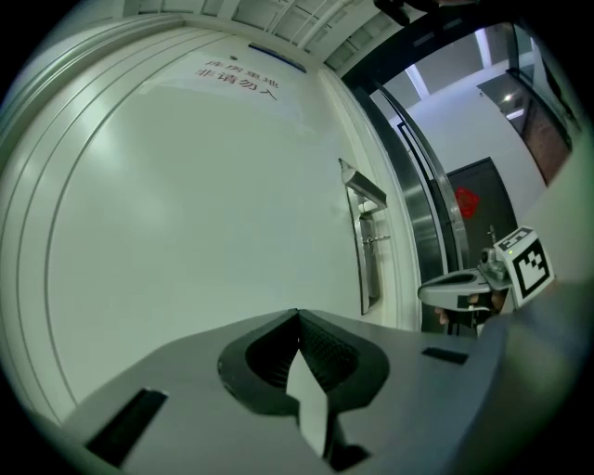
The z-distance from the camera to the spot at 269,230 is 0.16 metres.
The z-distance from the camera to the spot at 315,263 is 0.19 metres.
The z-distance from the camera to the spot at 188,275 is 0.11 metres.
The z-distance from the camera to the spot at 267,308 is 0.14 metres.
